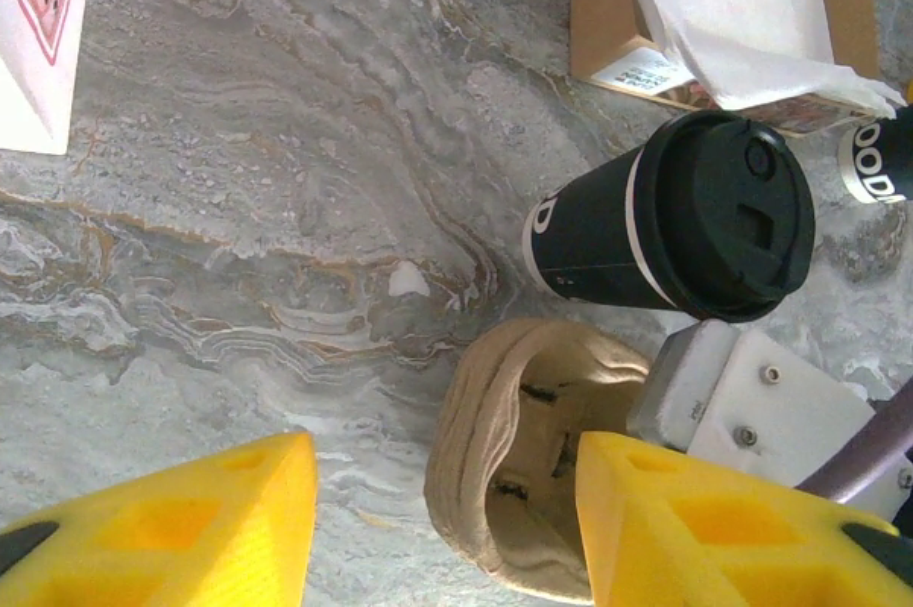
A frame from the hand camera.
- you're the gripper. is the takeout coffee seen at x=675, y=235 less than 12 centimetres from your fingertips? Return JSON.
- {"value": false}
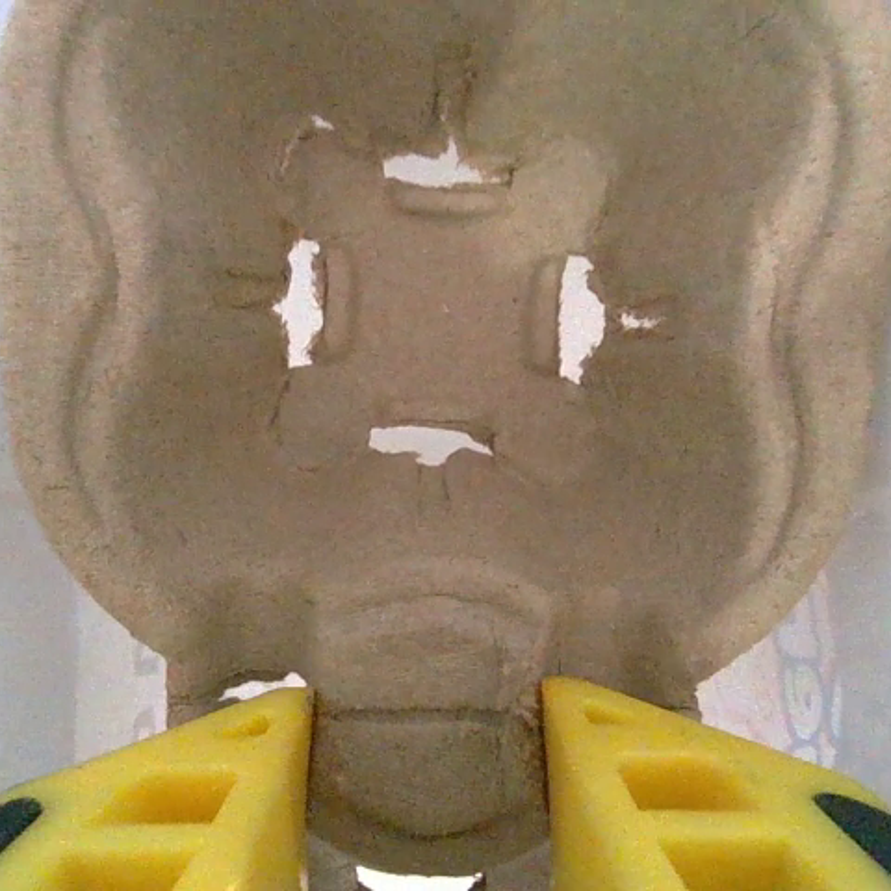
- you're the gripper. is the cup carrier seen at x=435, y=335 less than 9 centimetres from your fingertips? Return JSON.
- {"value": true}
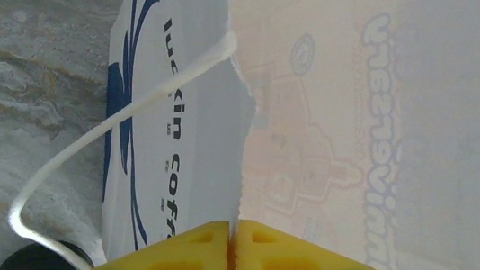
- you're the gripper. is the paper bag seen at x=339, y=71 less than 5.3 centimetres from your fingertips? Return JSON.
- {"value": false}
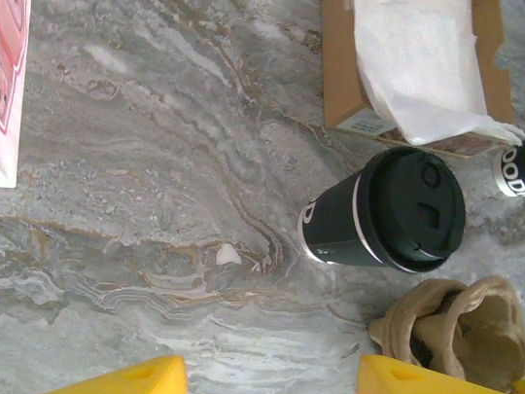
- you're the gripper. is the coffee seen at x=388, y=209 less than 36 centimetres from your fingertips? Return JSON.
- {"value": true}
